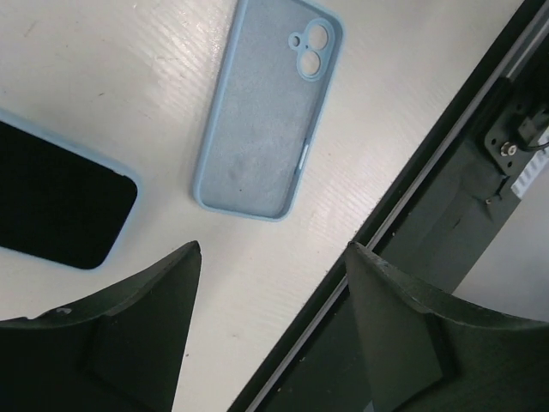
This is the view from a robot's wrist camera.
* **3D dist point (307, 227) to point (211, 381):** 6.4 in
* **point (64, 172) distance to camera:** 7.5 in
* **distance from camera to point (440, 152):** 12.4 in
* **point (312, 309) distance from viewpoint:** 12.5 in
* **distance between point (312, 309) and point (127, 287):** 9.7 in
